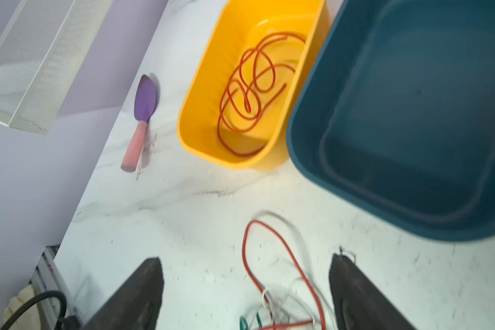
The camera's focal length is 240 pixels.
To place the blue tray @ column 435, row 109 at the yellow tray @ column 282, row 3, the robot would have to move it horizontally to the left in the image.
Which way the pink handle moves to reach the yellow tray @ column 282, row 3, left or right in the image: right.
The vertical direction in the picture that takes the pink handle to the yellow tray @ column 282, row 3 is up.
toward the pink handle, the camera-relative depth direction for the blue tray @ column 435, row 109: farther
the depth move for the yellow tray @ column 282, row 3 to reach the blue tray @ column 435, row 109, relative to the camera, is closer
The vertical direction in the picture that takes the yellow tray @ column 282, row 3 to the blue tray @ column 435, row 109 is down.
